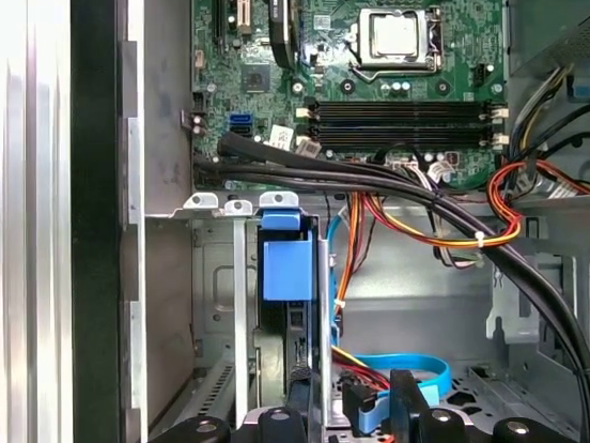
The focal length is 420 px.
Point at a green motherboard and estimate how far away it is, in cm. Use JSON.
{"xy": [238, 78], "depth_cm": 32.7}
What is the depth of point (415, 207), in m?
0.347
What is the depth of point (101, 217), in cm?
16.7
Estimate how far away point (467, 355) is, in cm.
34.6
